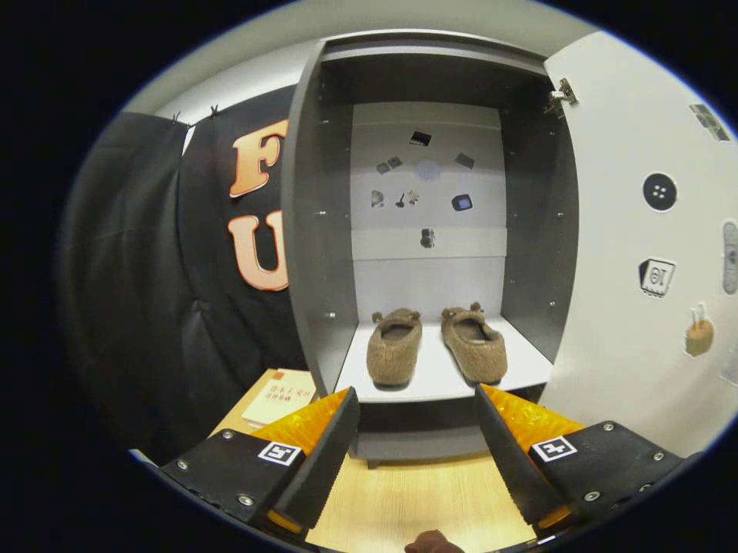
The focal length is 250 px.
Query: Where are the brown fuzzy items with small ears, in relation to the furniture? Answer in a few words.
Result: On the cabinet's bottom shelf
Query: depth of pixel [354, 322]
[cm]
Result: 50.6
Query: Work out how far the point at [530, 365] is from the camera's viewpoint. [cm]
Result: 31.0
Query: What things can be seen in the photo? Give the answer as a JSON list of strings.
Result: ["cabinet", "pair of slippers", "stickers", "black curtain", "large letters", "booklet", "wooden surface", "gripper"]
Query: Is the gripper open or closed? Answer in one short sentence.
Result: The gripper is open.
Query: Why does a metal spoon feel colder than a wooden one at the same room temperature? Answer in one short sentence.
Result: Metal conducts heat away from your hand faster than wood does.
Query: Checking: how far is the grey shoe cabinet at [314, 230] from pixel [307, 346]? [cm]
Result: 15.8
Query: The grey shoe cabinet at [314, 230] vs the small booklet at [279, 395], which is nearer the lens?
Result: grey shoe cabinet
